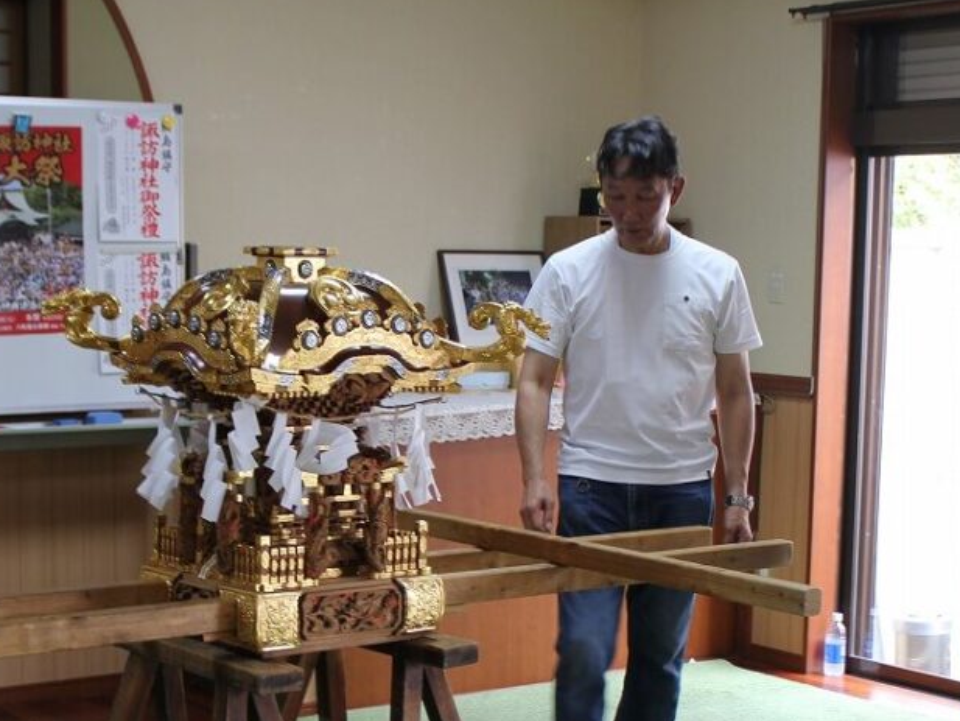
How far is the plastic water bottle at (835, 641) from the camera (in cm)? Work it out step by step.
Edges: (835, 611), (833, 678)
Real size: about 22.0 cm
Apparent size = sqrt((835 - 833)^2 + (678 - 611)^2) = 67 px
Focal length: about 1920 px
Distance from the camera = focal length * real size / apparent size = 1920 * 22.0 / 67 = 630.4 cm
